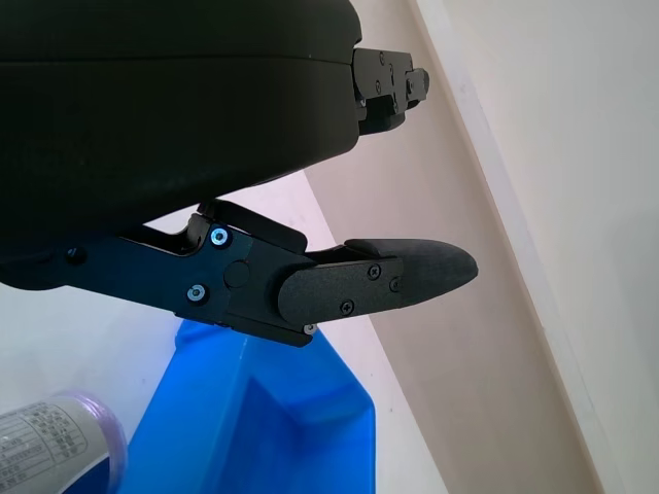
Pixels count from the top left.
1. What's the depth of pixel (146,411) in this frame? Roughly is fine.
Approx. 23 centimeters
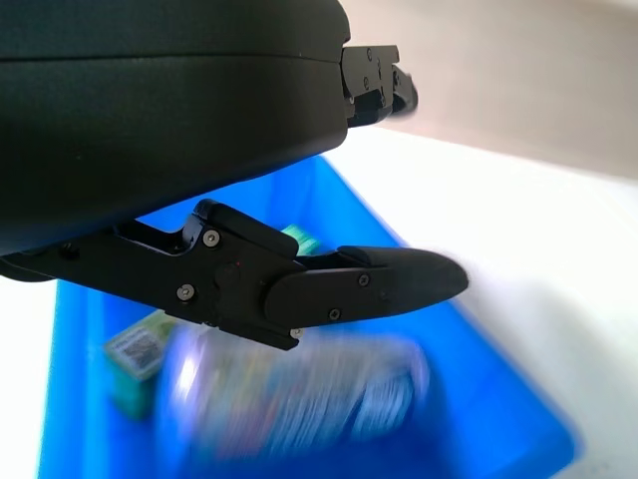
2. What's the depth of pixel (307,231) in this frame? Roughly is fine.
Approx. 30 centimeters
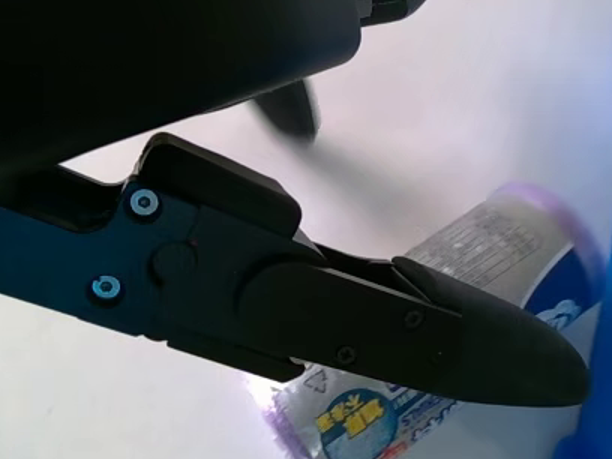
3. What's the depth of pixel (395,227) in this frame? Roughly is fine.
Approx. 24 centimeters
